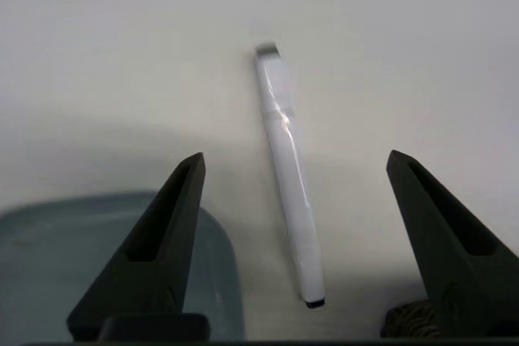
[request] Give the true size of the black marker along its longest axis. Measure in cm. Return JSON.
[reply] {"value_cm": 16.1}
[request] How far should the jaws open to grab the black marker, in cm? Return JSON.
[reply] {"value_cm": 1.6}
